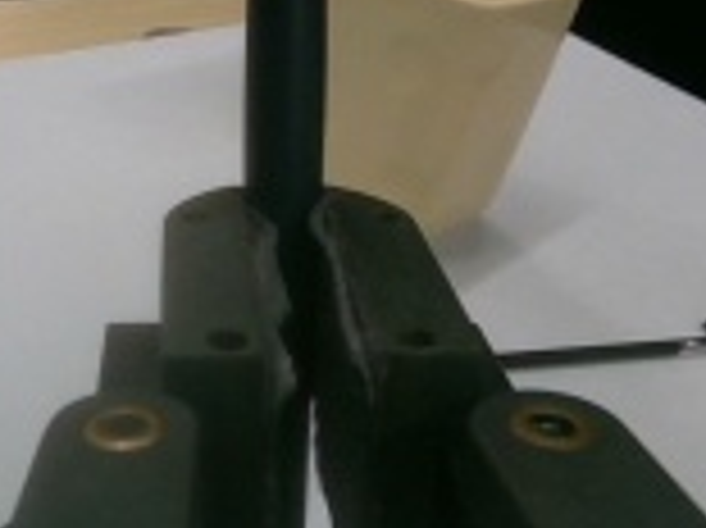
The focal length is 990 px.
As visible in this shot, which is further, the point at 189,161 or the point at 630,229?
the point at 630,229

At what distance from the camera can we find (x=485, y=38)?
0.340m

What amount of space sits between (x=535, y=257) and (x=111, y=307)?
0.189 meters

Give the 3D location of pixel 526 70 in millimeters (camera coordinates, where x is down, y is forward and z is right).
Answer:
(-71, 373, 62)

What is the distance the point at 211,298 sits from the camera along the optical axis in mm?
74

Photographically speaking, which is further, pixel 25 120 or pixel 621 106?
pixel 621 106

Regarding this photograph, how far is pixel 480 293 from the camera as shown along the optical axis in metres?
0.395

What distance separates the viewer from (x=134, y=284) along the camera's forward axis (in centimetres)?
33.6

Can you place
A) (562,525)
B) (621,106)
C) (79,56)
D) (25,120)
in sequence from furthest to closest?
1. (621,106)
2. (79,56)
3. (25,120)
4. (562,525)

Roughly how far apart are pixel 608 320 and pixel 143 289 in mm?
183

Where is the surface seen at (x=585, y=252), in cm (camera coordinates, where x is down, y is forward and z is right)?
(-0.6, 44.5, 9.7)

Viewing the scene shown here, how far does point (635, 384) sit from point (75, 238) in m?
0.208

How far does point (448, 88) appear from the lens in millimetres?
350

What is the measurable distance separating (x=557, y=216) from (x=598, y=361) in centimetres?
10.0

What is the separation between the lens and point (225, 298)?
0.241ft

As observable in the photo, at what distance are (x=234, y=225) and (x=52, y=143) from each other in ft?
1.078

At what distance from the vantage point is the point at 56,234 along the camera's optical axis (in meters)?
0.345

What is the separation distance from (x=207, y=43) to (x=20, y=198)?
18.7 centimetres

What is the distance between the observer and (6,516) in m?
0.247

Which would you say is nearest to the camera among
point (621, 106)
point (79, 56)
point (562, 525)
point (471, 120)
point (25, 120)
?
point (562, 525)

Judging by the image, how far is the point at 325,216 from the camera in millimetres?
90

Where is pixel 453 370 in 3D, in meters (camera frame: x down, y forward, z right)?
(0.007, 0.070, 0.007)

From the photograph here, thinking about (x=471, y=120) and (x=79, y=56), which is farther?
(x=79, y=56)
